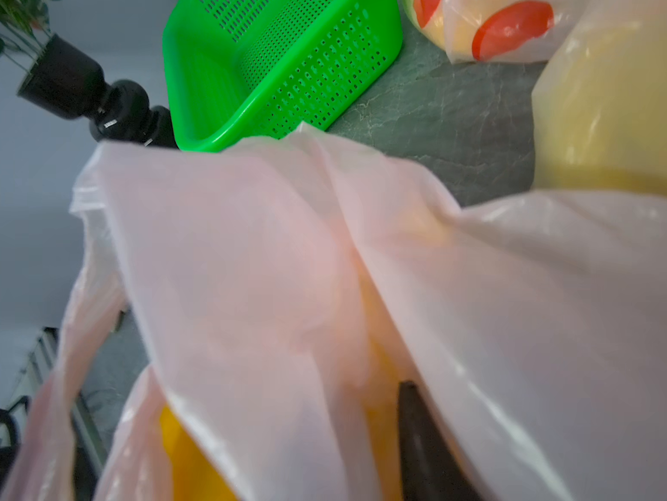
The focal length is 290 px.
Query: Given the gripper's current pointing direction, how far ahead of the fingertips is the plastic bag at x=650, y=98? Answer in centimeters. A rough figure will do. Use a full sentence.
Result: The fingertips would draw level with the plastic bag at x=650, y=98 after a forward move of 5 cm.
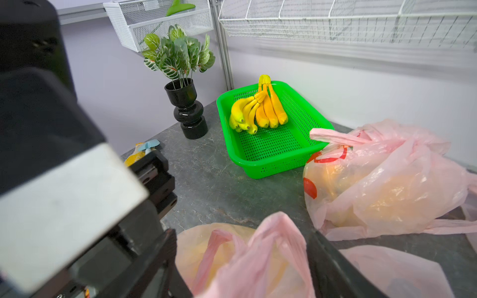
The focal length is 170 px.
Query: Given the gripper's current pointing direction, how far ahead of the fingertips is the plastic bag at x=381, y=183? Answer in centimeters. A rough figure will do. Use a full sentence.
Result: The fingertips would draw level with the plastic bag at x=381, y=183 after a forward move of 14 cm.
